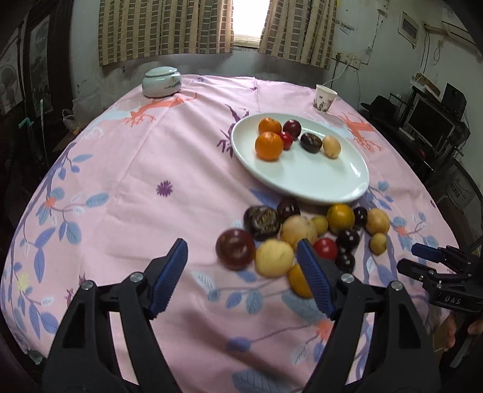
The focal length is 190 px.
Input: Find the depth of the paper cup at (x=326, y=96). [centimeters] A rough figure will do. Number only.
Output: 46
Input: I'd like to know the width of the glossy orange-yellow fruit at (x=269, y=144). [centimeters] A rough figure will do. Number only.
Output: 5
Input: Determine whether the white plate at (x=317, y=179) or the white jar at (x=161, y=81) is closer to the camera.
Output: white plate
